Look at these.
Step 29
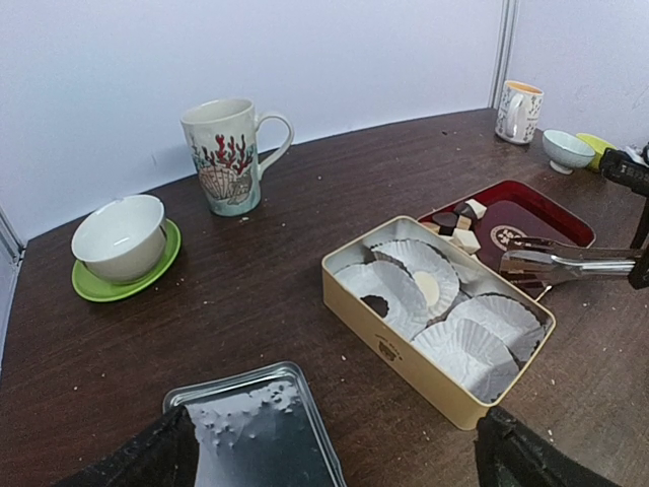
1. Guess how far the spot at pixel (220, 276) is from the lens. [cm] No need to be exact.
Close to 36 centimeters.
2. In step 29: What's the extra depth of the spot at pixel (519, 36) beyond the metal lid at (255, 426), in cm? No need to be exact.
Just about 46 centimeters.
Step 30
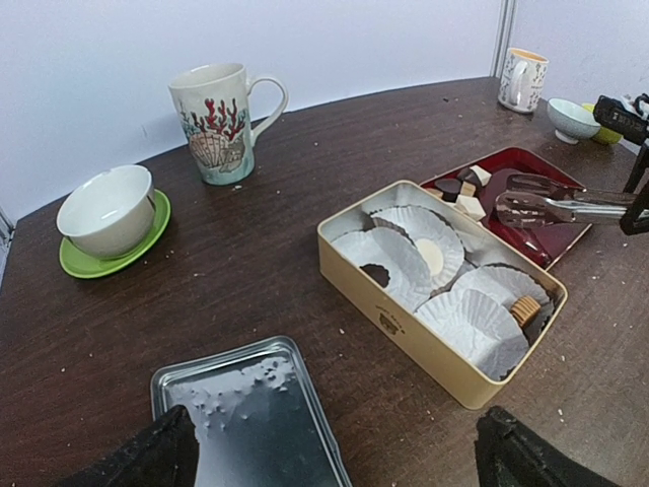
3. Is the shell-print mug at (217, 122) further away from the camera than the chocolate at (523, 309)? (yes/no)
Yes.
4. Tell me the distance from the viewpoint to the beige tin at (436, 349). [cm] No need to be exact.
I'd estimate 22 centimeters.
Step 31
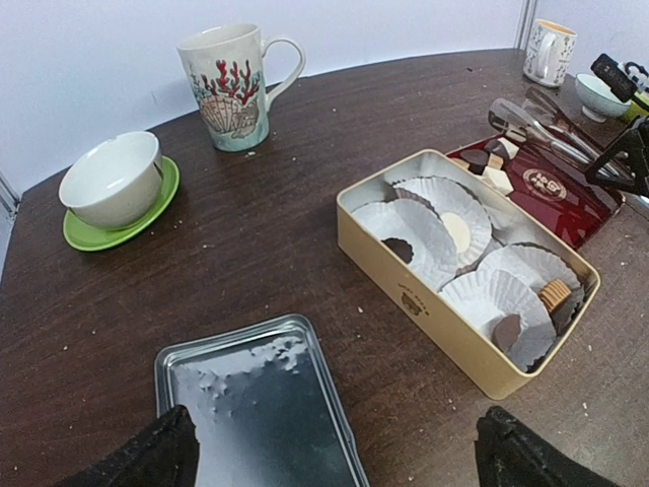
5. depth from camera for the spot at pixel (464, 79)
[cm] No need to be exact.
Roughly 52 centimeters from the viewpoint.
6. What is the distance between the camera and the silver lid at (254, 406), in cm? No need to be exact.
Approximately 21 centimeters.
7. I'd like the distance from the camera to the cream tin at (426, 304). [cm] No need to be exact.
The depth is 22 centimeters.
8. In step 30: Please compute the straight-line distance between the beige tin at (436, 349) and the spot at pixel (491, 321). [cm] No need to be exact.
I get 7 centimeters.
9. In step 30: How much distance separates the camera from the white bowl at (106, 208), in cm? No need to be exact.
That's 34 centimeters.
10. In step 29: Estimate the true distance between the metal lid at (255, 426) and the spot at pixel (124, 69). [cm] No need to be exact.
51 centimeters
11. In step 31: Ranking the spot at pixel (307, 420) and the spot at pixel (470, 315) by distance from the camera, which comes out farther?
The more distant is the spot at pixel (470, 315).
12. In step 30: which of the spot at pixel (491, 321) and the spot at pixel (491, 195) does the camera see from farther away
I think the spot at pixel (491, 195).
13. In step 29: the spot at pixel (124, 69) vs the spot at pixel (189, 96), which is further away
My answer is the spot at pixel (189, 96).
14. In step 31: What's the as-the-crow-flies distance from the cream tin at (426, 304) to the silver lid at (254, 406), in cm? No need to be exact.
About 13 centimeters apart.
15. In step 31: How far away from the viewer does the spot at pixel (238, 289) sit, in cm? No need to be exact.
Somewhere near 27 centimeters.
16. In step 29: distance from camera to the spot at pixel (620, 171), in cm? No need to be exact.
It's 21 centimeters away.
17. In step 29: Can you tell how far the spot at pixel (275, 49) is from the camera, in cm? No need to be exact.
About 50 centimeters.
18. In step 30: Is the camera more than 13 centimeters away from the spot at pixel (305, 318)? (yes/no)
Yes.
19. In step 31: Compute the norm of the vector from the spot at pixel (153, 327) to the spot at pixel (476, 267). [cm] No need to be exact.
Best guess: 27 centimeters.
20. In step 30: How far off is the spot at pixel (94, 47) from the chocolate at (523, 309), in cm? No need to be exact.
Close to 62 centimeters.
